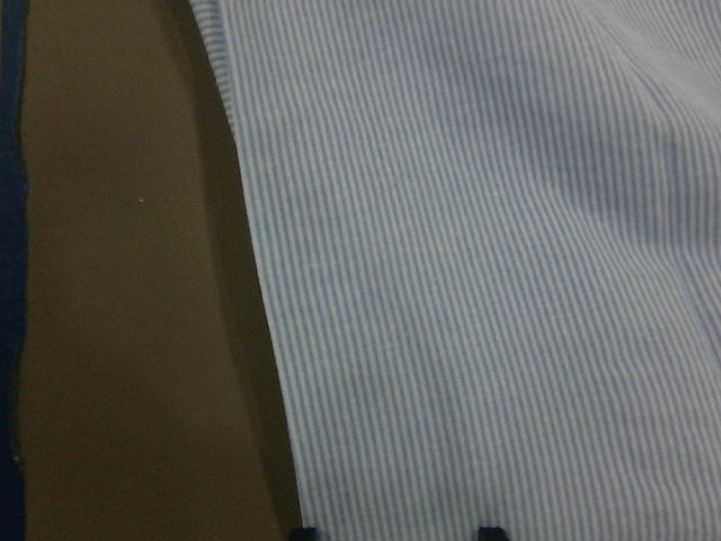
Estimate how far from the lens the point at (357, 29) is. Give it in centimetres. 17.3
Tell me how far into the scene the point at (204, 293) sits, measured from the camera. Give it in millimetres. 164
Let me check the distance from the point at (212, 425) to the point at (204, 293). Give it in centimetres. 4.0
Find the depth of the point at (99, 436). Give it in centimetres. 15.6
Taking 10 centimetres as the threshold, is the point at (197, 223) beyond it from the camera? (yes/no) yes
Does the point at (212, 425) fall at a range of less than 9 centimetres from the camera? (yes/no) no
